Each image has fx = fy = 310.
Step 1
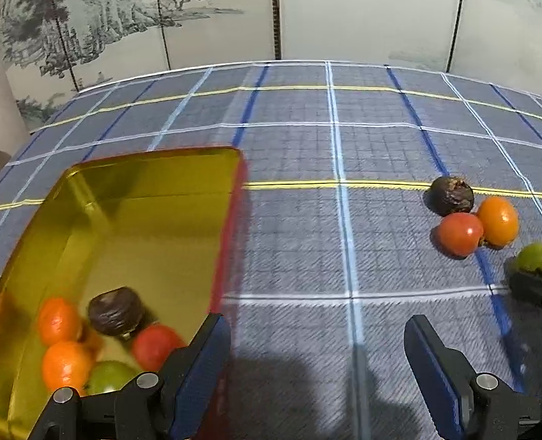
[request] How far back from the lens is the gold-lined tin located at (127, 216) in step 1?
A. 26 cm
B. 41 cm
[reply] A.
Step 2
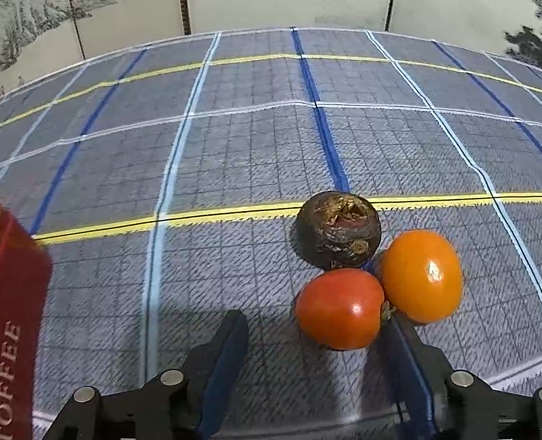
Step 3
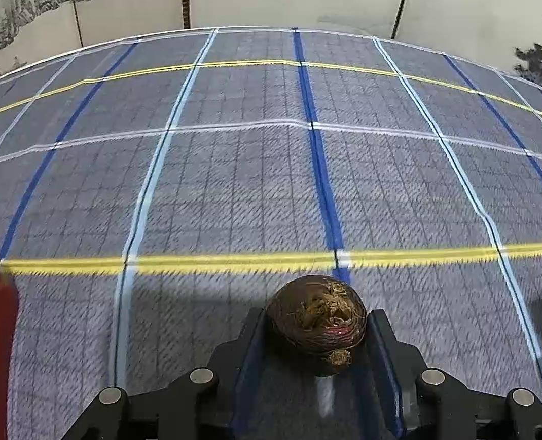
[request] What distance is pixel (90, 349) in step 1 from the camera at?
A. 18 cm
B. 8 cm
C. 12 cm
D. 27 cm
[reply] A.
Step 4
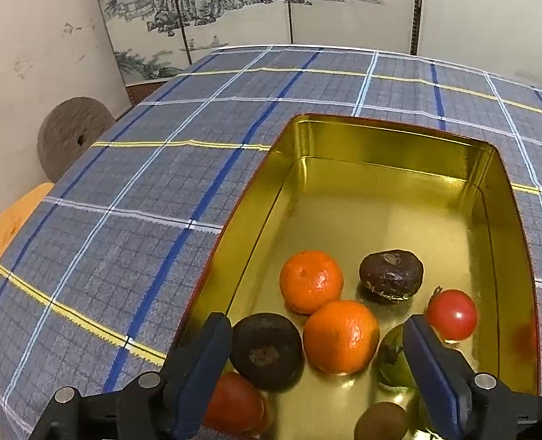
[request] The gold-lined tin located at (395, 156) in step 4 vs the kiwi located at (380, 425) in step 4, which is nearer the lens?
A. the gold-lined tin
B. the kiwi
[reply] B.
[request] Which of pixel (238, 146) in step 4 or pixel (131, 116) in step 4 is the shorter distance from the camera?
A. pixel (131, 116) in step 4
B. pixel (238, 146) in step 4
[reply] B.
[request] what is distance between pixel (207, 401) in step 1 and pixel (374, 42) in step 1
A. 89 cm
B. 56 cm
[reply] A.
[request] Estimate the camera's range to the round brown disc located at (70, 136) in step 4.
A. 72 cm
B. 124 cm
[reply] B.
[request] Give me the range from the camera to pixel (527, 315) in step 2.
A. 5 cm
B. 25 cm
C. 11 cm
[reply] C.
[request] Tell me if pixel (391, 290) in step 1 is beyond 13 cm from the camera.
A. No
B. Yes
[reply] B.
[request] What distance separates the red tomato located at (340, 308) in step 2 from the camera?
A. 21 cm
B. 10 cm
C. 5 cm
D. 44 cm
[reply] B.
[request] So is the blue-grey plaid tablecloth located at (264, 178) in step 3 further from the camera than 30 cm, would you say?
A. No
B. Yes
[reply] A.
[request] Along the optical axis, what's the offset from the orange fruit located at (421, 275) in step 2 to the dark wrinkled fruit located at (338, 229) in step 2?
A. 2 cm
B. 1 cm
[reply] A.
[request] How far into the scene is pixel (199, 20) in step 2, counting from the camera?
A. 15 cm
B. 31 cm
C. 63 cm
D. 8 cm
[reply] C.
